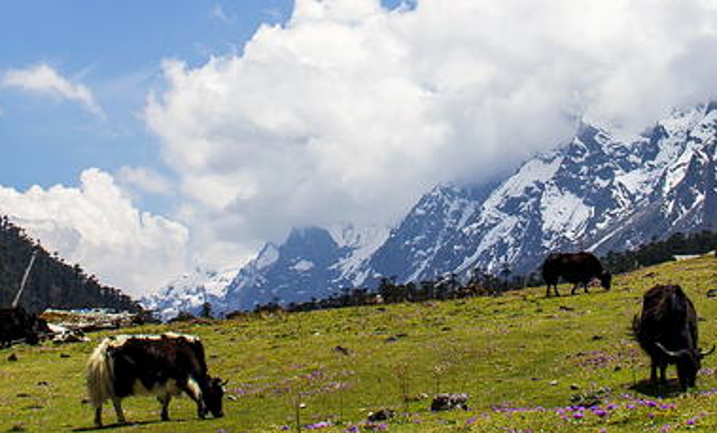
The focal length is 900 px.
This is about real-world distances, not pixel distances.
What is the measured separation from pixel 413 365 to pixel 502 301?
1080 inches

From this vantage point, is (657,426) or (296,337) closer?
(657,426)

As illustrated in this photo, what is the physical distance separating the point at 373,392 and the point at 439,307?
32.5m

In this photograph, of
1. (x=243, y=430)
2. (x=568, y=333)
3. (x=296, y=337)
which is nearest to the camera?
(x=243, y=430)

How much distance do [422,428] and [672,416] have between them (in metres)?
5.61

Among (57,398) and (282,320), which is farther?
(282,320)

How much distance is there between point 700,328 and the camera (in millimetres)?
36924

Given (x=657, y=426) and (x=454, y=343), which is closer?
(x=657, y=426)

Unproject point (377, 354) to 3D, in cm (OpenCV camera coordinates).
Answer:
(78, 584, 3900)

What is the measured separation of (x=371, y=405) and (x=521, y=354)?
9259 millimetres

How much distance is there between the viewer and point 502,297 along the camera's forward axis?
66.6m

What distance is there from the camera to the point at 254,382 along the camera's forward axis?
3509 cm

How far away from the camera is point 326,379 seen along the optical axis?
33.8 metres

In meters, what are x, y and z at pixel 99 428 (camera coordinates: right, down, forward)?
(-7.75, 6.29, 27.31)

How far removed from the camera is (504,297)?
66.2m

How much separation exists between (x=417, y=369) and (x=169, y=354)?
10.1m

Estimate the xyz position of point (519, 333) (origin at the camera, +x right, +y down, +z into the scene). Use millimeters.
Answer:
(7158, 5187, 40966)

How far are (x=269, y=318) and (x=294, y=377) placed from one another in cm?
3412

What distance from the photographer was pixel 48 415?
3097cm

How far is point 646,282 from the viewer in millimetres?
63602

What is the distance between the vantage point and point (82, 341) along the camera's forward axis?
56285mm

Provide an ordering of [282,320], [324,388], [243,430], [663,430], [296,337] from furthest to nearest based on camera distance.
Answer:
[282,320], [296,337], [324,388], [243,430], [663,430]

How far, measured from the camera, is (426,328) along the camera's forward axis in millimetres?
48693
